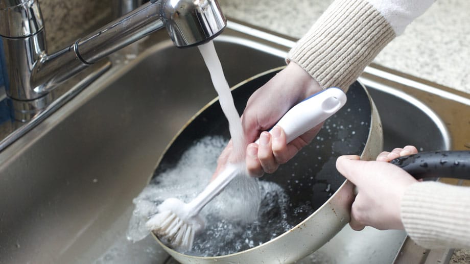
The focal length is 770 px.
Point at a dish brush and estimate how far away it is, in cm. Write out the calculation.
Location: (187, 214)
Opposite edges: (159, 237), (338, 89)
Apparent span = √((338 − 159)² + (237 − 89)²) = 232 px
True span ≈ 25.5 cm
Distance = focal length × true span ÷ apparent span = 770 × 25.5 ÷ 232 = 84.6 cm
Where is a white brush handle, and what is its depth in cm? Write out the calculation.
Location: (291, 130)
Opposite edges: (190, 207), (341, 90)
Apparent span = √((341 − 190)² + (207 − 90)²) = 191 px
True span ≈ 19.6 cm
Distance = focal length × true span ÷ apparent span = 770 × 19.6 ÷ 191 = 79.0 cm
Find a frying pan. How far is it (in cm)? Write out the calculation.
Location: (304, 171)
Opposite edges: (151, 179), (468, 153)
Apparent span = √((468 − 151)² + (179 − 153)²) = 318 px
True span ≈ 36.1 cm
Distance = focal length × true span ÷ apparent span = 770 × 36.1 ÷ 318 = 87.4 cm
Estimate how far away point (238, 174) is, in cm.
85.2
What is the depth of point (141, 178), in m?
1.048
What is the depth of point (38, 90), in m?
0.912
